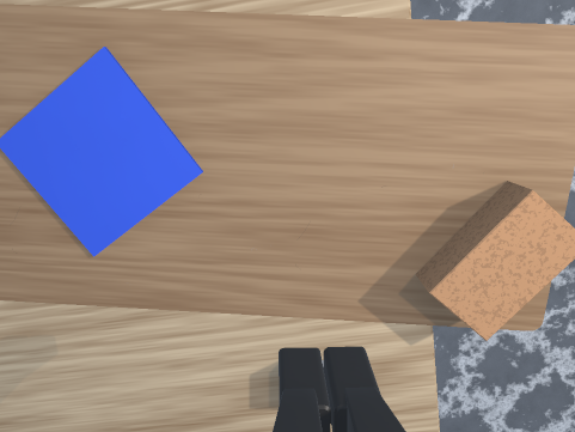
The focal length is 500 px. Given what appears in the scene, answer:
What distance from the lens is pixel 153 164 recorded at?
343 mm

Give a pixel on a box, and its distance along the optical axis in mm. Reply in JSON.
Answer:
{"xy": [501, 259], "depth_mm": 322}

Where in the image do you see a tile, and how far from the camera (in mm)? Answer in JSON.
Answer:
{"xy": [99, 153], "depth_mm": 342}

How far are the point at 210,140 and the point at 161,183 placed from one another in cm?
4.6

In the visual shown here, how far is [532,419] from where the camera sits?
1356 mm

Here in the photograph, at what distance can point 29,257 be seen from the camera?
36.3cm

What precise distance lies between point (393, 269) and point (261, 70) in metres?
0.168

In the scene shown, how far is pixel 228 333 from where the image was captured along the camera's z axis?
376 mm

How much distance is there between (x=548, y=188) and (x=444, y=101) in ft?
0.312

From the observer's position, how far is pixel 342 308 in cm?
37.1

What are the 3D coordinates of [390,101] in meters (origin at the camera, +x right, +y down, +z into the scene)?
(0.068, -0.076, 0.338)

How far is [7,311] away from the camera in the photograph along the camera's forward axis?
1.225 feet

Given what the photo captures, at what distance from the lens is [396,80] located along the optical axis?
1.100 feet

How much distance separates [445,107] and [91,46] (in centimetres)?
23.9

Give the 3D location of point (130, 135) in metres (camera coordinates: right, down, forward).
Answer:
(-0.107, -0.055, 0.339)

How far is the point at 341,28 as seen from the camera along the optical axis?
32.8 centimetres
